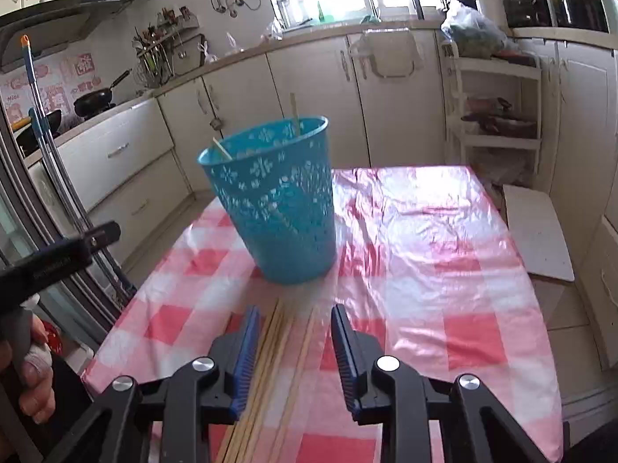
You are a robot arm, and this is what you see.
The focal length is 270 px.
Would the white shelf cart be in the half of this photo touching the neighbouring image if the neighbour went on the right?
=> yes
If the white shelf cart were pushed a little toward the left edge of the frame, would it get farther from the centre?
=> no
